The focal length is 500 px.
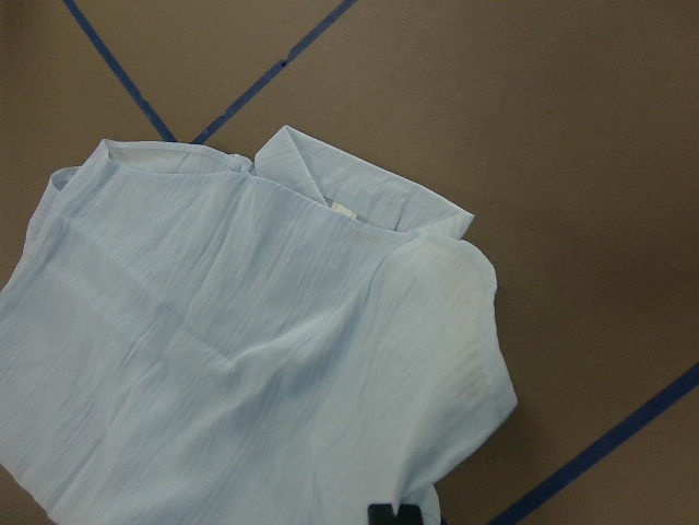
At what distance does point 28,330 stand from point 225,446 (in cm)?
23.9

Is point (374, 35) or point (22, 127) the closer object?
point (374, 35)

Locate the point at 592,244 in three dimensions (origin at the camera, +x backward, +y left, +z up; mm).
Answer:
(-347, -166, 11)

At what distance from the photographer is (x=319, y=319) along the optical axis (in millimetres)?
377

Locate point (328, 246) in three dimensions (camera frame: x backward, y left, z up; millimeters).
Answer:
(-392, 18, 11)

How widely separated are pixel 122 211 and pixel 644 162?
0.42 meters

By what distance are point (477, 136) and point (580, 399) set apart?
7.95 inches

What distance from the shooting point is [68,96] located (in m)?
0.52

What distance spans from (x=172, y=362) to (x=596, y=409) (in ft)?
1.03

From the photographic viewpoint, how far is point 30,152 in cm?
52.4

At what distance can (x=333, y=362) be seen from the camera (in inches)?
14.26

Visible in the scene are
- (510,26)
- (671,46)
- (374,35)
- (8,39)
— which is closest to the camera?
(671,46)

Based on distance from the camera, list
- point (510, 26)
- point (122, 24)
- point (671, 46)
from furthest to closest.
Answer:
point (122, 24) → point (510, 26) → point (671, 46)

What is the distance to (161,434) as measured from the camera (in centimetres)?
39.3

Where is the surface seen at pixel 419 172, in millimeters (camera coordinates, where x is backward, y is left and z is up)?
(-395, -54, 69)

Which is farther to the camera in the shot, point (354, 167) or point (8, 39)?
point (8, 39)

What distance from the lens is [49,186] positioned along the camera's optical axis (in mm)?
491

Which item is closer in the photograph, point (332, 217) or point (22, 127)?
point (332, 217)

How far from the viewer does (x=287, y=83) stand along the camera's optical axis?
44.9cm

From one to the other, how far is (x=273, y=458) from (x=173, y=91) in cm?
34.8

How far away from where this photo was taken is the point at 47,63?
0.54 m

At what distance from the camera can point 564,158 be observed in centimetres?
36.5

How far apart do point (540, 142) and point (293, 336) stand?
232 millimetres
